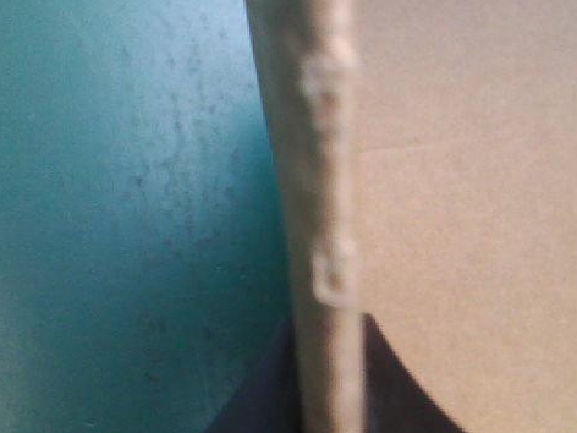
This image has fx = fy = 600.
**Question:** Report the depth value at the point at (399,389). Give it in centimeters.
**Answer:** The camera is 8.7 cm from the point at (399,389).

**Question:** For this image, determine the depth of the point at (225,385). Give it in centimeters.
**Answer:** The camera is 24.1 cm from the point at (225,385).

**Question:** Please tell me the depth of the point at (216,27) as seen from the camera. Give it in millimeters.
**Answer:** Looks like 244 mm.

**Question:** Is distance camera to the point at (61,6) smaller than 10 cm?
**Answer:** no

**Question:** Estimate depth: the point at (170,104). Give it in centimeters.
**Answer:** Roughly 24.1 cm.

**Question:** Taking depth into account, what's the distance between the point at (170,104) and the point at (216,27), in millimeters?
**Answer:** About 37 mm apart.

